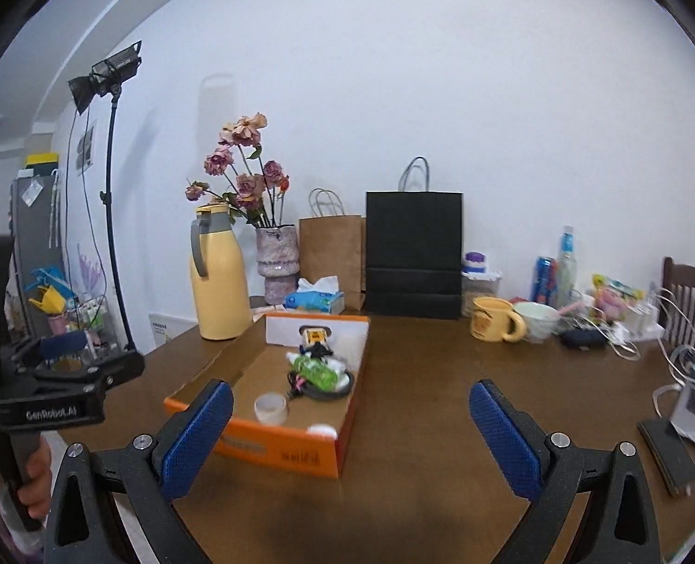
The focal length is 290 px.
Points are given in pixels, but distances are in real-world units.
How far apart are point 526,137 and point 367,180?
0.503m

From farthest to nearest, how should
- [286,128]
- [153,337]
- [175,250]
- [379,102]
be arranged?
[153,337] → [175,250] → [286,128] → [379,102]

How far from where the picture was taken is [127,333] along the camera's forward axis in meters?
0.817

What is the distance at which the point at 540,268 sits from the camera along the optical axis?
676 millimetres

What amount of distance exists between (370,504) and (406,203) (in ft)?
2.099

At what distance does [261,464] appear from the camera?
0.886ft

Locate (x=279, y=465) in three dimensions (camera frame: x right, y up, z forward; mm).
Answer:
(-77, -204, 263)

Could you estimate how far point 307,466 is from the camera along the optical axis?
0.255 m

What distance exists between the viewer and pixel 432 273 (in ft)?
2.293

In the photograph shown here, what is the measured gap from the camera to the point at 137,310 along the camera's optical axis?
4.142 ft

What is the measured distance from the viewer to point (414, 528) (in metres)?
0.187

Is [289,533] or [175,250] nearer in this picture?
[289,533]

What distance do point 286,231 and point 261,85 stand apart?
57.1cm

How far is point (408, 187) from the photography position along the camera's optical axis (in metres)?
0.770

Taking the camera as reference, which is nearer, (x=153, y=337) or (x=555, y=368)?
(x=555, y=368)

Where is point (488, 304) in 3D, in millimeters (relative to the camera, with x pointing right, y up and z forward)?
(331, -51, 610)

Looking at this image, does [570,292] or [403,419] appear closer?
[403,419]

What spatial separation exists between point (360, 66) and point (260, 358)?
87.2 centimetres

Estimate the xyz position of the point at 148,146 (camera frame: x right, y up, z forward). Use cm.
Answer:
(-95.3, 66.6, 100.5)

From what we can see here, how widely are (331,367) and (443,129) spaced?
0.697 m

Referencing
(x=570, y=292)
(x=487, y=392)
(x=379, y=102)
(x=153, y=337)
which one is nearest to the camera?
(x=487, y=392)

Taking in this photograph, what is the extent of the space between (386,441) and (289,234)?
0.647 m

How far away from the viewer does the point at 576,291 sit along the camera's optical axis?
2.066 ft
